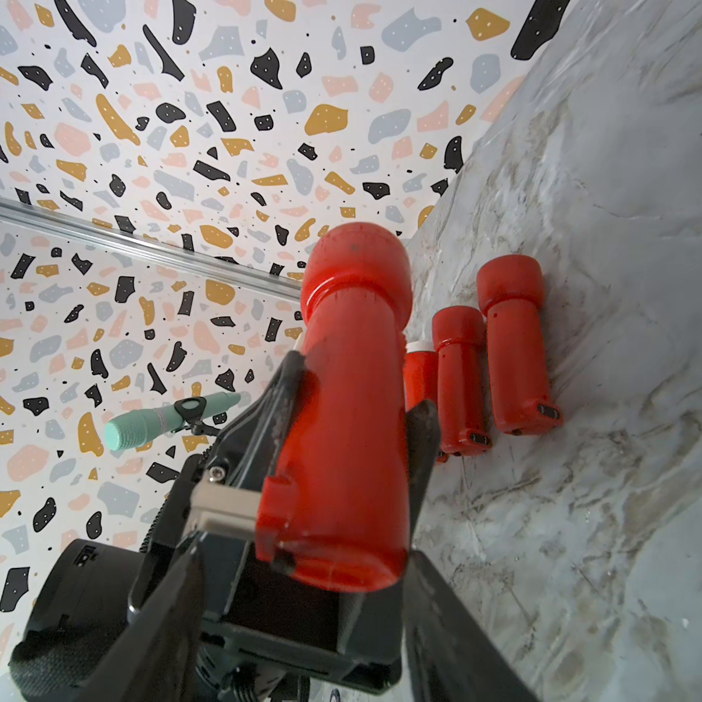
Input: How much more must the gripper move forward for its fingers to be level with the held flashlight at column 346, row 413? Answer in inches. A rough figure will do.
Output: 1 in
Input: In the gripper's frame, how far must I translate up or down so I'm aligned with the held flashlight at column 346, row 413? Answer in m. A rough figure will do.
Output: Up 0.03 m
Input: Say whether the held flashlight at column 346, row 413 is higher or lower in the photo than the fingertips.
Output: Higher
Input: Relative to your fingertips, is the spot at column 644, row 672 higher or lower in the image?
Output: Lower
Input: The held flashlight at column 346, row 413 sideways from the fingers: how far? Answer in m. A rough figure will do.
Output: Right 0.01 m
